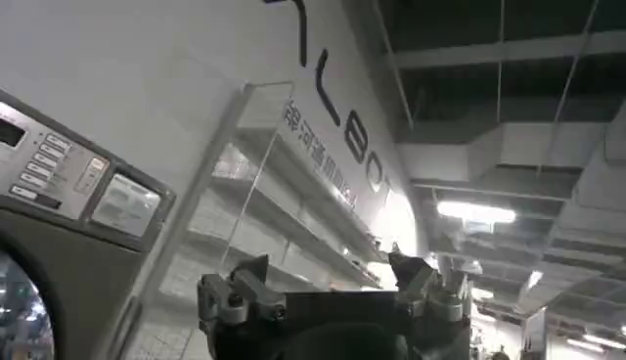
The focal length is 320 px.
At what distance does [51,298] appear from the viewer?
42.2cm
